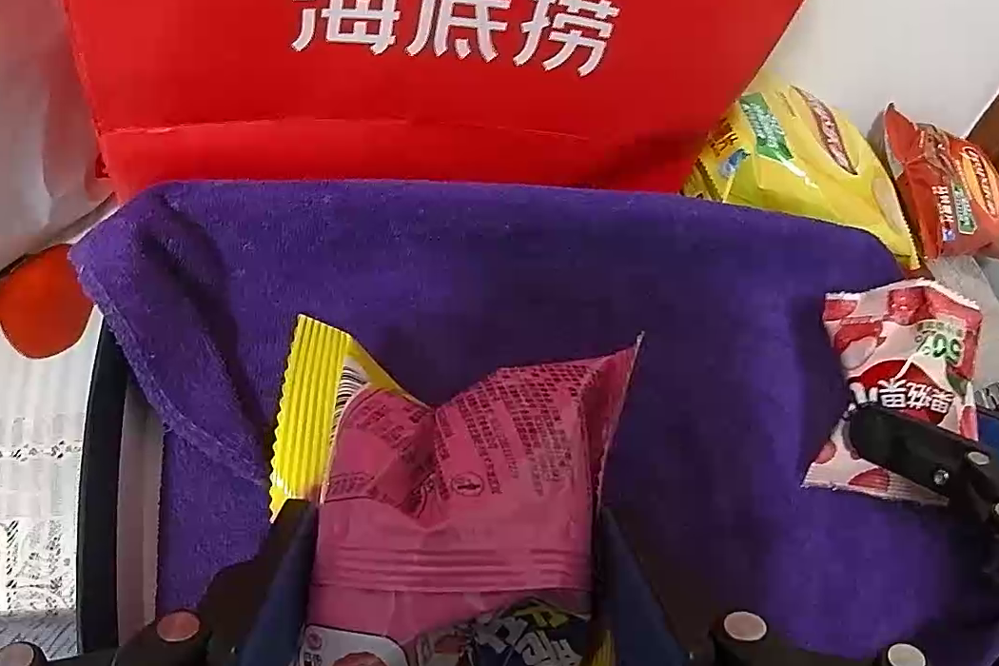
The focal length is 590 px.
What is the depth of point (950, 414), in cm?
13.2
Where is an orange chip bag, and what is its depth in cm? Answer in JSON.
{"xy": [930, 155], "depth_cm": 31.3}
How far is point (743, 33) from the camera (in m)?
0.15
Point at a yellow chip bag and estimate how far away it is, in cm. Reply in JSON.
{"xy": [781, 150], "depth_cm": 23.6}
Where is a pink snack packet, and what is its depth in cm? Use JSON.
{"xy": [454, 511], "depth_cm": 9.4}
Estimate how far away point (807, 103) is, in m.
0.27
